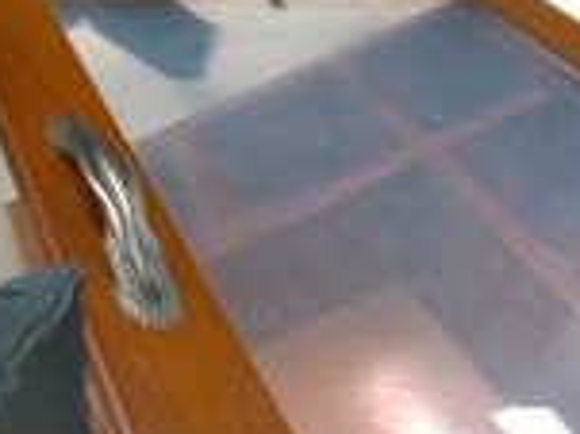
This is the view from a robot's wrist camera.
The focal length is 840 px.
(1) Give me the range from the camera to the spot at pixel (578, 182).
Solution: Roughly 23.5 centimeters.
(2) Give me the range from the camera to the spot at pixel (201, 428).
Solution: Roughly 13.6 centimeters.
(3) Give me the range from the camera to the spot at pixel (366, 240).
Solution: Roughly 20.7 centimeters.
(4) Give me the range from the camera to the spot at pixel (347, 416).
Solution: Roughly 16.7 centimeters.
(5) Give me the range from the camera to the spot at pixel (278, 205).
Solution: Roughly 21.0 centimeters.
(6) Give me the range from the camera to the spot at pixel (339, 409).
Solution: Roughly 16.7 centimeters.
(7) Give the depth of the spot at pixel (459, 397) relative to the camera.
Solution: Roughly 17.6 centimeters.
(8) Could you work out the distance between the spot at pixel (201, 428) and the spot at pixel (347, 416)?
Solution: Roughly 4.1 centimeters.
